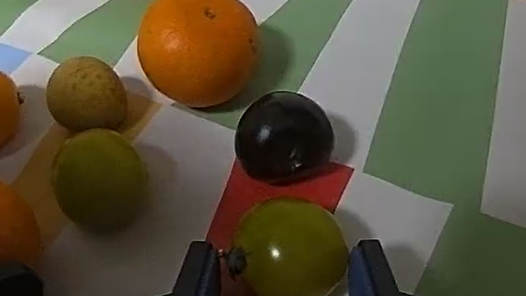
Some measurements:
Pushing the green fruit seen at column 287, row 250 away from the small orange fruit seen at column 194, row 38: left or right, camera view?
right
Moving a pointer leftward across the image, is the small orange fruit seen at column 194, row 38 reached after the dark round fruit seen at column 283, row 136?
yes
